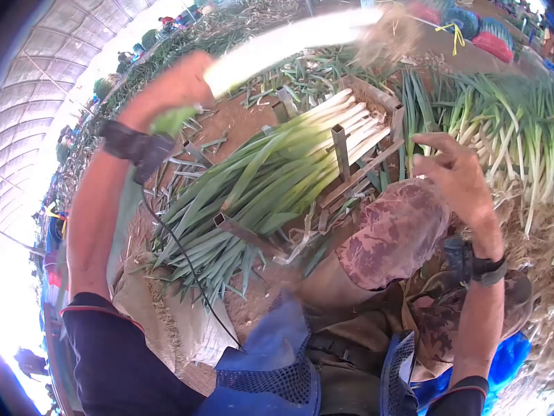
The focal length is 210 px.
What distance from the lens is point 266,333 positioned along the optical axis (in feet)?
1.312

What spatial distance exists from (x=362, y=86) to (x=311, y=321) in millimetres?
801

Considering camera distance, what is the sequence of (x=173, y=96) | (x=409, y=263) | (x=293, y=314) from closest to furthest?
(x=173, y=96) → (x=409, y=263) → (x=293, y=314)

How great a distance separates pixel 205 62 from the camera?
22.2cm

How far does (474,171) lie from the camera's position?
0.155 m

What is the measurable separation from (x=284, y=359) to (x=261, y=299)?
0.611 m

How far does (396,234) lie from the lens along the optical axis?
0.322 meters

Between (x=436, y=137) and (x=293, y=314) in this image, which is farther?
(x=293, y=314)

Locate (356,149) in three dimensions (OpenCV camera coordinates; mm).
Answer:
(285, -215, 717)

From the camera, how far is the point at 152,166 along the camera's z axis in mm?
239

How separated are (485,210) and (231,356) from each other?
1.476 feet

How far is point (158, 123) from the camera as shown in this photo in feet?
0.863

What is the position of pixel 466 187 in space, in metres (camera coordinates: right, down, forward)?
(0.207, -0.024, 0.164)

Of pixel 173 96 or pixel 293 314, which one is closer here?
pixel 173 96

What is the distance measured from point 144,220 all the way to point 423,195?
162.0 centimetres

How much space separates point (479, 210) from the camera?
152 millimetres

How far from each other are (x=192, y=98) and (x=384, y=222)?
1.163ft

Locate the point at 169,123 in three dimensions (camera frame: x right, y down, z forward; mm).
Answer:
(-168, -129, 279)

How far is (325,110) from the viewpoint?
73.4 cm

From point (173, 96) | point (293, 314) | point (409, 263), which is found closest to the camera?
point (173, 96)

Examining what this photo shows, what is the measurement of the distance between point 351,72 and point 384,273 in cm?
121.7

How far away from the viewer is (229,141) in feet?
4.132
